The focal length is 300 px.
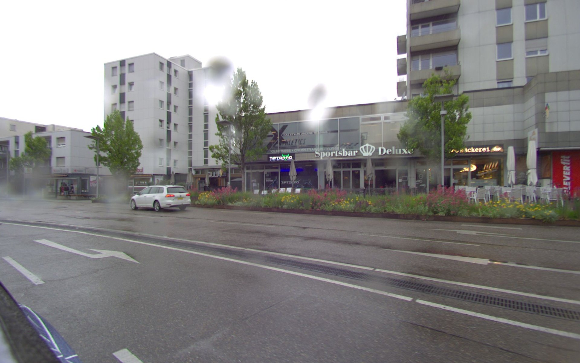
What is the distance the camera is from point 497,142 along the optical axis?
21434 millimetres

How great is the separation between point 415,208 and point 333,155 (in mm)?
14741

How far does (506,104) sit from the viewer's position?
21.3m

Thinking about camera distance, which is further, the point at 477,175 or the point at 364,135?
the point at 477,175

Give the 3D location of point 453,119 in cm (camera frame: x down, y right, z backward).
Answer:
(-392, 1122, -2016)

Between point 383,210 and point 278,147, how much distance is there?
57.3ft

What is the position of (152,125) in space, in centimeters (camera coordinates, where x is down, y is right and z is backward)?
(-770, -1905, -4314)

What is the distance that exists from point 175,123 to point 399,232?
4475 centimetres

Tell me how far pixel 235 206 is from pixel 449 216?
10603 millimetres

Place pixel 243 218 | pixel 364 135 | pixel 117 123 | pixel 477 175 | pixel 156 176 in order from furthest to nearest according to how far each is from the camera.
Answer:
pixel 156 176, pixel 117 123, pixel 477 175, pixel 364 135, pixel 243 218

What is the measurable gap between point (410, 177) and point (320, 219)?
15.0m

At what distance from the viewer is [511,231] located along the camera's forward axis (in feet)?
28.1

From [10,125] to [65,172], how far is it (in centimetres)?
3178

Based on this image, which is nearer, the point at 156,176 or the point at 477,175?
the point at 477,175

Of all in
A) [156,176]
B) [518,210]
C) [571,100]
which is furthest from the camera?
[156,176]

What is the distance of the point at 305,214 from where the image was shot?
549 inches

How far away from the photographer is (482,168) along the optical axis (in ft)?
91.1

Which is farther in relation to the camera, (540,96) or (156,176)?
(156,176)

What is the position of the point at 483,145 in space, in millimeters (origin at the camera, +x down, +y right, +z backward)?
(-2421, 14326, -21767)

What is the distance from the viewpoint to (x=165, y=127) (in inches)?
1775

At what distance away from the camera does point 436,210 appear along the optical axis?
38.0ft

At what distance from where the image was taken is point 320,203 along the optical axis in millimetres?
14383

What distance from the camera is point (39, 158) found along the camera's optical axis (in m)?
38.6
